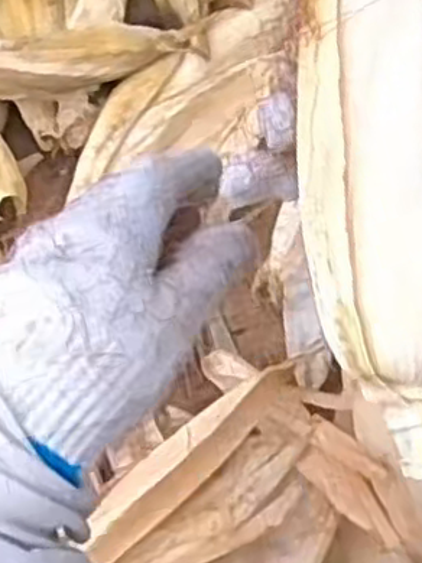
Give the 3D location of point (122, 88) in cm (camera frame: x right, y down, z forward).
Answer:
(-8.4, -18.3, 85.6)

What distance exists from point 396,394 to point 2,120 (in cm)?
67.6

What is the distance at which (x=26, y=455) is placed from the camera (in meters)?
0.313

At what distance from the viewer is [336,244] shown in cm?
30.6

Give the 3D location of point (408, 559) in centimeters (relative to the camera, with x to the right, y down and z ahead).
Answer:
(14.3, 20.0, 65.9)

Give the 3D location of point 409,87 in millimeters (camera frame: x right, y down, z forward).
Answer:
(65, -64, 290)

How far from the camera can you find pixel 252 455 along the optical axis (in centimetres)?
77.9

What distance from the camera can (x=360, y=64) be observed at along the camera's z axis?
0.960 ft

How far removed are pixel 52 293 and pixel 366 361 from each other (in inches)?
4.59

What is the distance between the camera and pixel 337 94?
297 millimetres

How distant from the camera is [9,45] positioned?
843mm

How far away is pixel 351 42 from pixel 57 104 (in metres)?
0.623

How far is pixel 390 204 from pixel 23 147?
2.202 ft

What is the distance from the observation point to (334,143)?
300mm

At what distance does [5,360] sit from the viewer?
0.334m

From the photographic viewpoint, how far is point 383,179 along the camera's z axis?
297 mm
